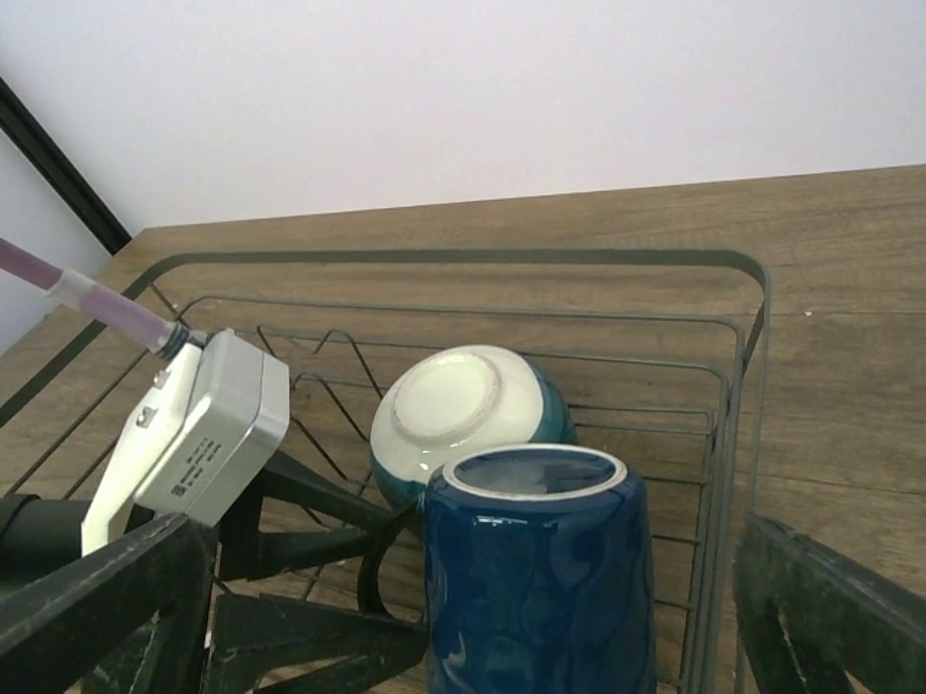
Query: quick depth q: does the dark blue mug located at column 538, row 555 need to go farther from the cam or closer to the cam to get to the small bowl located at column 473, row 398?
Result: farther
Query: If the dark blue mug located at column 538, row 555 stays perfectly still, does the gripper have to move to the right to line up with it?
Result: yes
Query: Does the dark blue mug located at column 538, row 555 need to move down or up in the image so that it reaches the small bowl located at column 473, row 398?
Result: up
